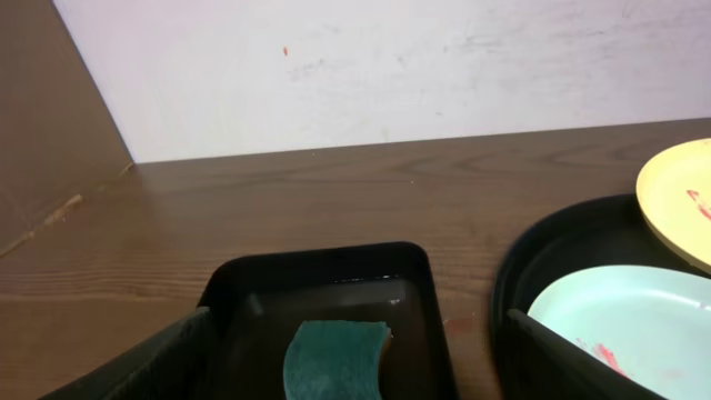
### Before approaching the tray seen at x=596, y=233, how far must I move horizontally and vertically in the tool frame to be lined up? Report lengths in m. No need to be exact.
right by 0.23 meters and down by 0.11 meters

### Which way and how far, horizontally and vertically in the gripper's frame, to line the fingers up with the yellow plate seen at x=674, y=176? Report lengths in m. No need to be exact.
right by 0.31 meters and down by 0.06 meters

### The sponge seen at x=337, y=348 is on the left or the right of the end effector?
left

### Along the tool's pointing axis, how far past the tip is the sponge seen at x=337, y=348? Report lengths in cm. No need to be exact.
11 centimeters

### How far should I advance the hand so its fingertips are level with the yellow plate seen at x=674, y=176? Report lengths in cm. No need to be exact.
26 centimeters

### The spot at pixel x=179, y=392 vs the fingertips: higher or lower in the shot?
lower

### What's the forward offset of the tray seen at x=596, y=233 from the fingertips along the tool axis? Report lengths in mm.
229 millimeters

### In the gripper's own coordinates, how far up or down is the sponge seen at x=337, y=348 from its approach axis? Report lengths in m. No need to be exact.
down by 0.13 meters

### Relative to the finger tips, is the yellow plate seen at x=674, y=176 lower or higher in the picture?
higher

